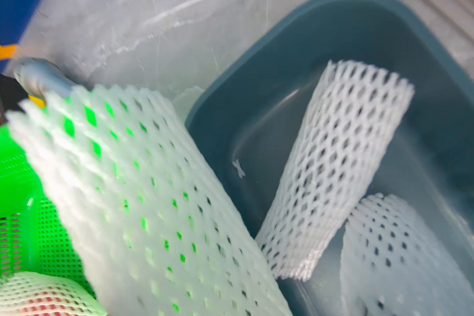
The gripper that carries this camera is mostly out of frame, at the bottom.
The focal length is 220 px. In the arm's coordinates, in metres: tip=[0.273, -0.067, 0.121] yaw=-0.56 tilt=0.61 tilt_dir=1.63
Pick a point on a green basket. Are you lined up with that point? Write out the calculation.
Green basket: pixel (5, 235)
Spot straight below the gripper: (287, 260)
Offset right in the image ≈ -0.414 m
Offset up in the image ≈ -0.020 m (measured in the arm's xy plane; from this camera angle, the point appears above the landing spot)
Image right, in the arm's axes = (cos(yaw), sin(yaw)) = (cos(-0.56), sin(-0.56)) = (0.847, -0.531)
Image up, in the arm's axes = (-sin(yaw), cos(yaw)) = (0.531, 0.847)
Move = offset right × image right + offset up × image up = -0.414 × (0.847, -0.531) + (-0.020) × (0.531, 0.847) = (-0.361, 0.203) m
Goal = tip + move = (0.273, -0.067) + (-0.361, 0.203) = (-0.088, 0.136) m
Distance to move = √((-0.361)² + 0.203²) = 0.414 m
Lined up (within 0.02 m)? 0.414 ≥ 0.02, so no
